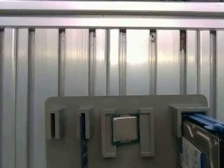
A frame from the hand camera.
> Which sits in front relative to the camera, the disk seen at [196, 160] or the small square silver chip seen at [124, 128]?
The nearer one is the disk.
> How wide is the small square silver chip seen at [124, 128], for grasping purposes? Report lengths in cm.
Maybe 3.1 centimeters.
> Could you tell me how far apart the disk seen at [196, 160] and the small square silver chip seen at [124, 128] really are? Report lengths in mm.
It comes to 108 millimeters.
